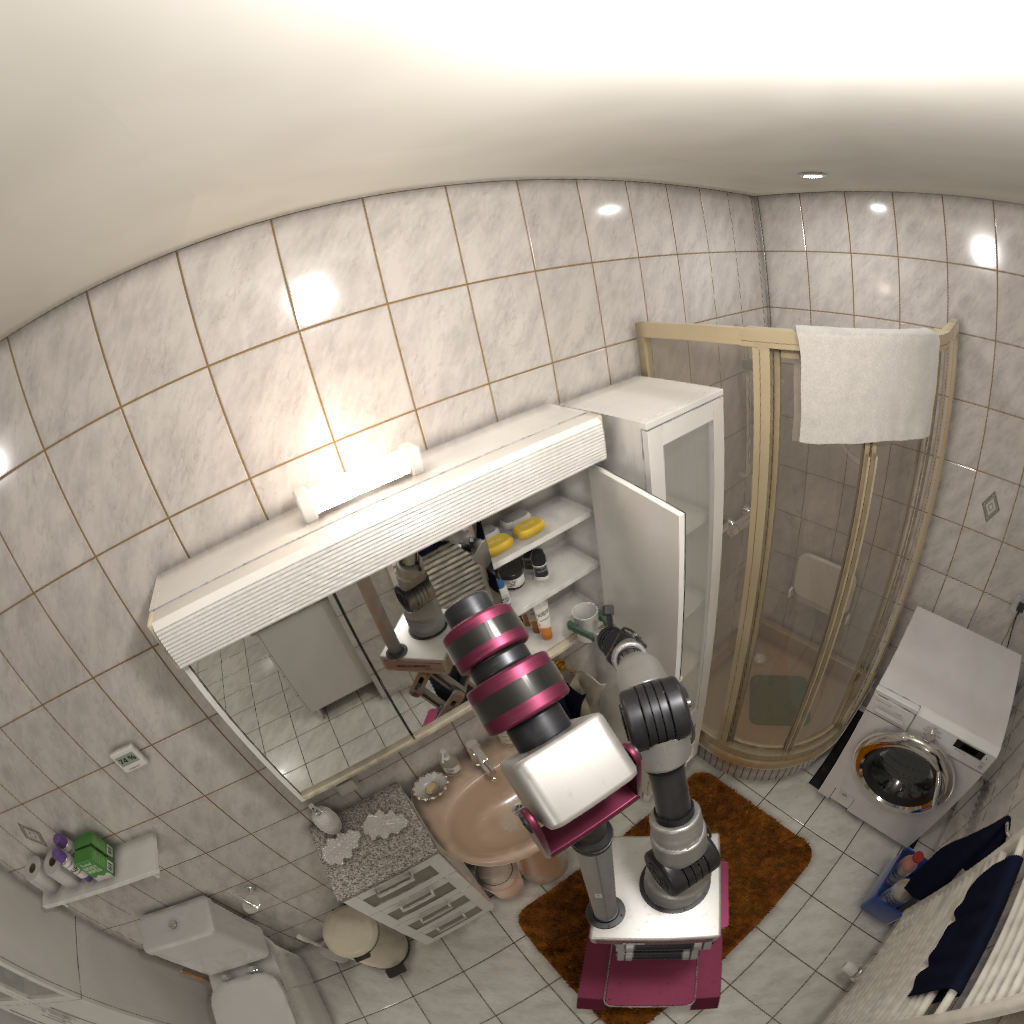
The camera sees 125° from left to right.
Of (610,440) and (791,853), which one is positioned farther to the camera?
(791,853)

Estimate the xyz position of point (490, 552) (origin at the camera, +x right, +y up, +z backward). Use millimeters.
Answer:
(-51, -96, -1108)

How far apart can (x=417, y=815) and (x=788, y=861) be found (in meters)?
1.634

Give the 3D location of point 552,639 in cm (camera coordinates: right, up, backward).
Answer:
(11.7, -37.0, -131.9)

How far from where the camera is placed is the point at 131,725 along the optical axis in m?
0.812

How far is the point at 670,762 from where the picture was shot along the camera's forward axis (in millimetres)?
618

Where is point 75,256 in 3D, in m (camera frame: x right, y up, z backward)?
(-0.633, 0.370, -0.390)

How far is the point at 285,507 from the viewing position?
0.927m

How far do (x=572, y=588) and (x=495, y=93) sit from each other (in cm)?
134.3

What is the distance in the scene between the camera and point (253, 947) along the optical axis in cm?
101.5

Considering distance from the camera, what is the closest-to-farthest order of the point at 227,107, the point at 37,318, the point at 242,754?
the point at 227,107 → the point at 37,318 → the point at 242,754

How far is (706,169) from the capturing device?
0.983 m

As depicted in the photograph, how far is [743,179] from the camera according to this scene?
3.652 feet

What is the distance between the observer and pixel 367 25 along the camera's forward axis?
21.5 centimetres

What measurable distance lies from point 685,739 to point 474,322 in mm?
963

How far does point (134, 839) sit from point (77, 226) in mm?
1591

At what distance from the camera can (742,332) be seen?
3.341 feet

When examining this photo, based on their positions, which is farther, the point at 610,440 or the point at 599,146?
the point at 610,440

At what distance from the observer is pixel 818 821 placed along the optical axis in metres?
1.517

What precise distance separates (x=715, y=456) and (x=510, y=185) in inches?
35.12

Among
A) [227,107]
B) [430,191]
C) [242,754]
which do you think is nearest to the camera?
[227,107]

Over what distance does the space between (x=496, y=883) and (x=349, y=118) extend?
2.254 meters

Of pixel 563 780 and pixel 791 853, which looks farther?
pixel 791 853
